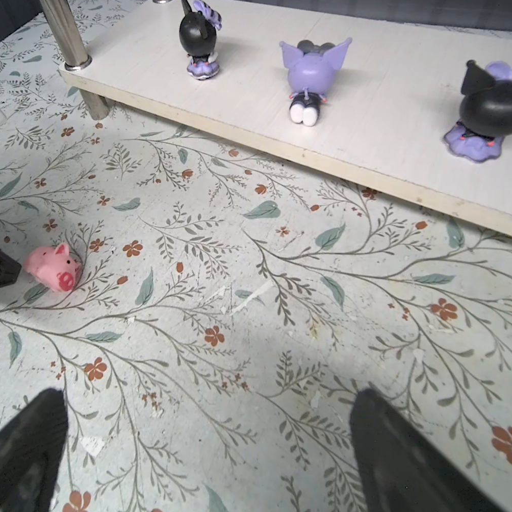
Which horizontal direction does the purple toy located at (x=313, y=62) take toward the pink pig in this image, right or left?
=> left
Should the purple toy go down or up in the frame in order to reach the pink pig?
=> down
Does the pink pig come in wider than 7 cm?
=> No
